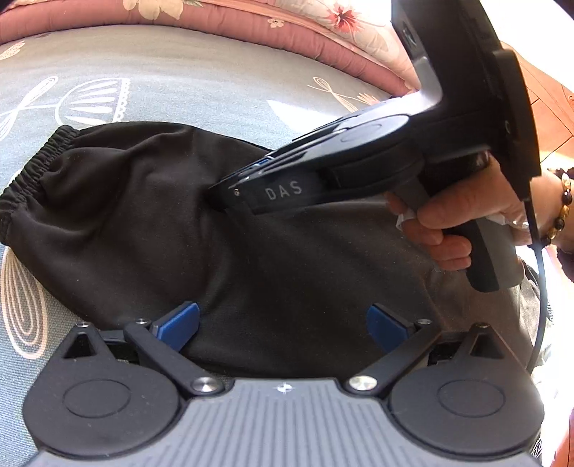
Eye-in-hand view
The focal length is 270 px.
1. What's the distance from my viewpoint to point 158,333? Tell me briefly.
The range from the camera to point 158,333 is 3.7 inches.
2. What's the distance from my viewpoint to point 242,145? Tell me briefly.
The range from the camera to point 242,145 is 8.7 inches.
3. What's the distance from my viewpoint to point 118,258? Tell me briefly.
The range from the camera to point 118,258 is 5.3 inches.
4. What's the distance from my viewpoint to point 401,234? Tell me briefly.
The range from the camera to point 401,234 is 10.0 inches.
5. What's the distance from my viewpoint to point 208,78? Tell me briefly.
The range from the camera to point 208,78 is 11.0 inches.
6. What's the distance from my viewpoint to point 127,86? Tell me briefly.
The range from the camera to point 127,86 is 8.5 inches.
